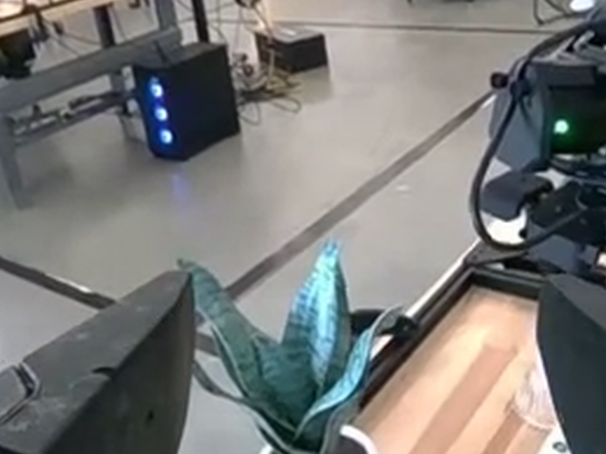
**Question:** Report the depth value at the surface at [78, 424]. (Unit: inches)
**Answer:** The camera is 2.6 in from the surface at [78, 424].

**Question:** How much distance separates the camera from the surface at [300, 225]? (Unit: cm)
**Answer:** Looks like 303.5 cm.

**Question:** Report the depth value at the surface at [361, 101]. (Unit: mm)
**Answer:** Looks like 4252 mm.

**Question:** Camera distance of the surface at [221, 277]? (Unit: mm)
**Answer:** 2755 mm or so.

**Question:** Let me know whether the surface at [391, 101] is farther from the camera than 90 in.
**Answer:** yes

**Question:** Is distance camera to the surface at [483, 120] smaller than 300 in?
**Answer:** yes

